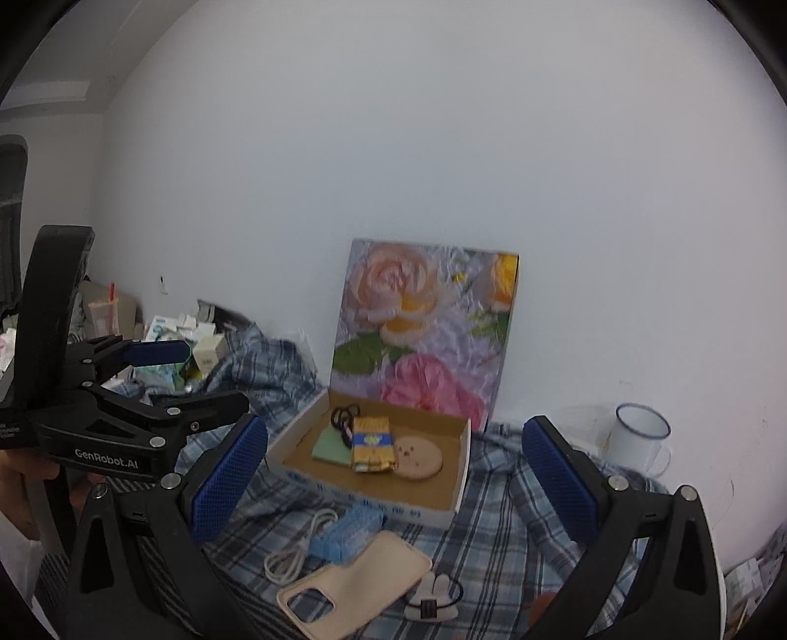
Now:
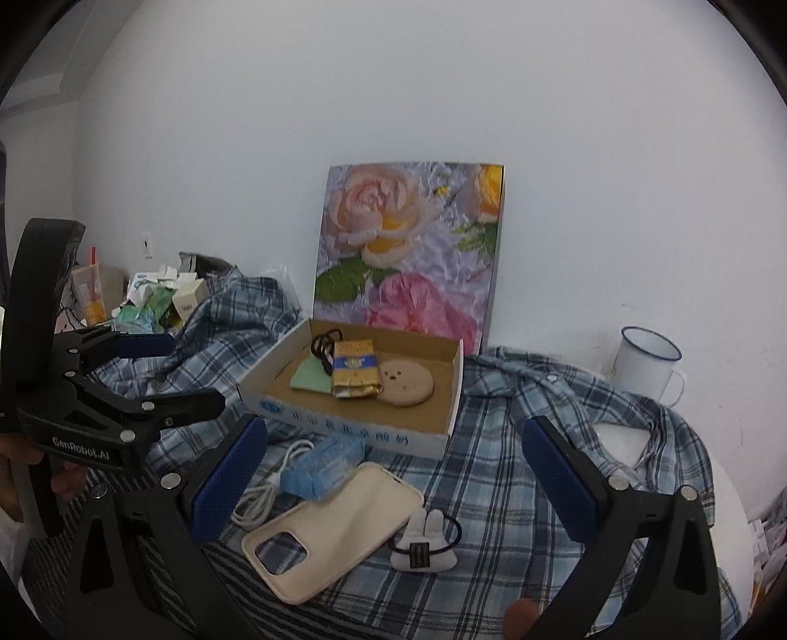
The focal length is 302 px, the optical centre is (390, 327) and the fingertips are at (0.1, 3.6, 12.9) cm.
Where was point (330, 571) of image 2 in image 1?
[352, 621]
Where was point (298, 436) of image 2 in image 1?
[321, 505]
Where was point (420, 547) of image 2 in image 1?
[429, 603]
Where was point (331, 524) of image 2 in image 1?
[353, 583]
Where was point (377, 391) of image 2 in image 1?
[393, 467]
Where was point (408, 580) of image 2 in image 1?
[418, 628]
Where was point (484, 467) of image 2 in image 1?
[483, 536]
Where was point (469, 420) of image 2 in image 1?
[473, 493]
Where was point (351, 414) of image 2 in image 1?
[372, 491]
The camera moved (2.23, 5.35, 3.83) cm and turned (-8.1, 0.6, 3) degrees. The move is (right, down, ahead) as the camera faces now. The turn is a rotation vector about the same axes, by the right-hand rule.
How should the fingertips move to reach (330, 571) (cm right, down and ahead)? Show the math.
In image 1: (352, 621)
Lens distortion: too large to triangulate
Depth by eye ≈ 15.3 cm
Right of the camera ≈ -4.1 cm
Down from the camera ≈ 16.6 cm
Offset = (right, down, depth) − fingertips = (-4.1, 16.6, 15.3) − (0.1, 3.6, 12.9) = (-4.2, 13.0, 2.4) cm
Is that point where the fingertips would close? no
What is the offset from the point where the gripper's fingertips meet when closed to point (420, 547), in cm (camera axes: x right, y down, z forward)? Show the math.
In image 1: (429, 603)
Lens distortion: too large to triangulate
Depth by eye ≈ 17.1 cm
Right of the camera ≈ 2.1 cm
Down from the camera ≈ 15.5 cm
Offset = (right, down, depth) − fingertips = (2.1, 15.5, 17.1) − (0.1, 3.6, 12.9) = (2.0, 11.9, 4.2) cm
Is that point where the fingertips would close? no
